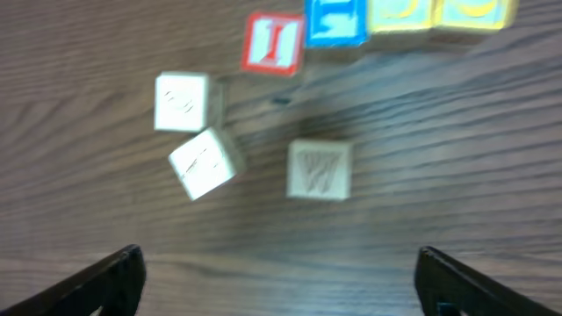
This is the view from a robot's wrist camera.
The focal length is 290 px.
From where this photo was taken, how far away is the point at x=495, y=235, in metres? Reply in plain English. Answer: The distance from the camera to the point at x=495, y=235 is 0.160 metres.
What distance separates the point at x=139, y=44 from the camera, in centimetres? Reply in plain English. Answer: From where the picture was taken, the point at x=139, y=44 is about 19.7 centimetres away.
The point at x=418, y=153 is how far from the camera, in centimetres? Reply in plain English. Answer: The z-distance from the camera to the point at x=418, y=153 is 16.4 centimetres.
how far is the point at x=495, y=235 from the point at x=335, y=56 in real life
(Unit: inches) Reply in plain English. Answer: The distance separating the point at x=335, y=56 and the point at x=495, y=235 is roughly 5.3 inches.
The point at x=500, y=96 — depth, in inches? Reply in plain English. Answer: The point at x=500, y=96 is at a depth of 6.1 inches.
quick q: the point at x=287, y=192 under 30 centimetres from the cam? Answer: Yes.
